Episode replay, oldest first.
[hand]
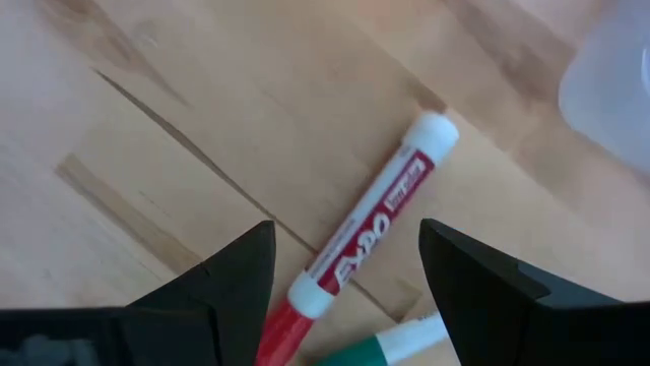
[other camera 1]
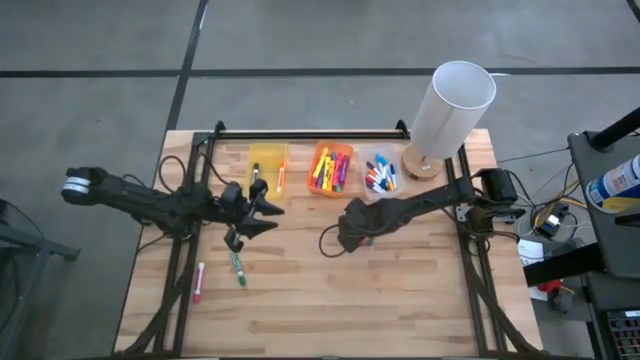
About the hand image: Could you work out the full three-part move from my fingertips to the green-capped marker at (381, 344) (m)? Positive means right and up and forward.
(+0.013, -0.053, +0.005)
